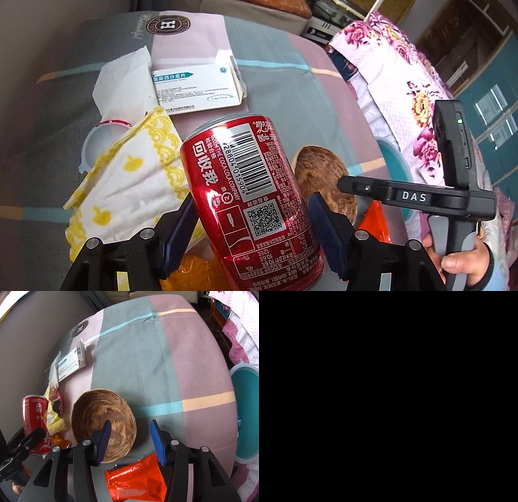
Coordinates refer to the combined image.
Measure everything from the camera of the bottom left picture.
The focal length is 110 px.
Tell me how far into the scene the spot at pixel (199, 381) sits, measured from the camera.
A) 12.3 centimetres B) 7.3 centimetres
A
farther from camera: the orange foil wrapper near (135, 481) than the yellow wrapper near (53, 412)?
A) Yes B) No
B
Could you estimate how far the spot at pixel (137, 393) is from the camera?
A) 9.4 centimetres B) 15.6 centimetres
B
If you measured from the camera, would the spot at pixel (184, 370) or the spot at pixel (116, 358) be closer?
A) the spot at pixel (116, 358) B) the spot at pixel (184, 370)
B
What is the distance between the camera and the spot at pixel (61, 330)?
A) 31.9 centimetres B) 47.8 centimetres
B
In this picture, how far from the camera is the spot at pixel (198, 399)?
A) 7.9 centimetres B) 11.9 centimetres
B
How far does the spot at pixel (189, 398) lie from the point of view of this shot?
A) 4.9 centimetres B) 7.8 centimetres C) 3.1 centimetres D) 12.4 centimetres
D
